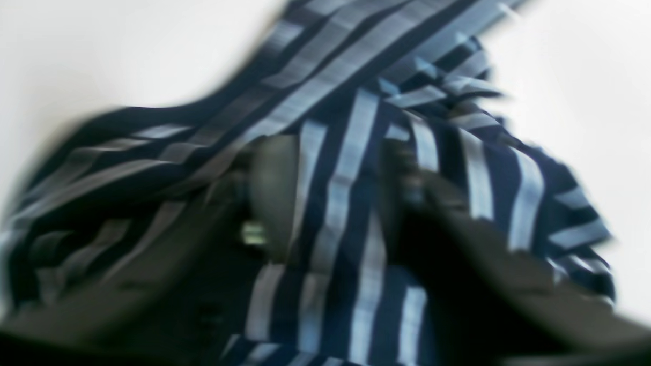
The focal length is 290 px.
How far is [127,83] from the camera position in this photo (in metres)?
0.189

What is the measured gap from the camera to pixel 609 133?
293 millimetres

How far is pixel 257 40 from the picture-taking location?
0.208 m

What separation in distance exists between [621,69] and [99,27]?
1.606ft

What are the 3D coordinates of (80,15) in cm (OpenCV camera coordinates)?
(-15.7, -10.7, 19.0)

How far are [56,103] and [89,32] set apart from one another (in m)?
0.051

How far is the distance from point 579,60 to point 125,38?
1.343 feet

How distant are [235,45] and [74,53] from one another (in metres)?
0.098

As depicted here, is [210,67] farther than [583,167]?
No

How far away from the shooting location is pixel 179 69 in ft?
0.649

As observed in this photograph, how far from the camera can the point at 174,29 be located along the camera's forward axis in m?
0.204

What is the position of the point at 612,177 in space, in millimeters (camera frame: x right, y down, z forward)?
(288, -5, 284)

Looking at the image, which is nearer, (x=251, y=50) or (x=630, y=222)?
(x=251, y=50)

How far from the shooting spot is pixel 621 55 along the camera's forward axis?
12.43 inches

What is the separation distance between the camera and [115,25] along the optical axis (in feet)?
0.639

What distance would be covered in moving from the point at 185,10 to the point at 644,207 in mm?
460

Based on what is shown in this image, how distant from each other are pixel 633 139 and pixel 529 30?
0.541 feet

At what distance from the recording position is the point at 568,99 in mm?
285

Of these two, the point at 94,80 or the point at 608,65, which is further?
the point at 608,65

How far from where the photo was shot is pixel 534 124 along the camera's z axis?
0.880 ft

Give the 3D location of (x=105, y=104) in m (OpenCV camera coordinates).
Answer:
(-0.136, -0.048, 0.184)
